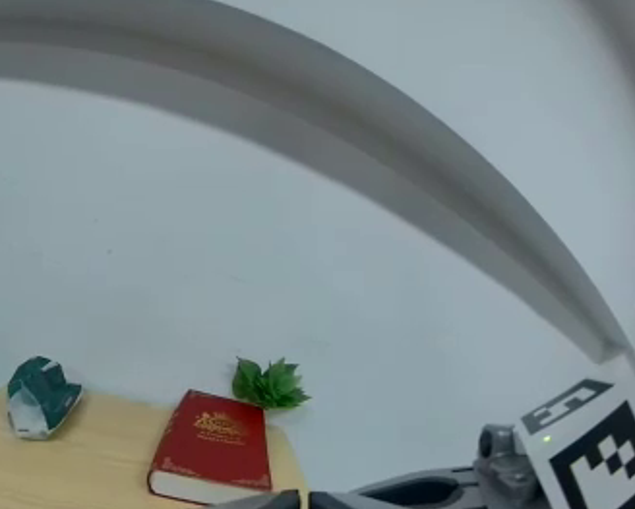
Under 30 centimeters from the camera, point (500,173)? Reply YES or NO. NO
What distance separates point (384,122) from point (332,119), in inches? 5 inches
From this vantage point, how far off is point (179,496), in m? 0.29 meters
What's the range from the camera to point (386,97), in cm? 59 centimeters
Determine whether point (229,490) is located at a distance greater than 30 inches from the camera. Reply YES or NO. NO
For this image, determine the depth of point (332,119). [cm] 69 centimeters
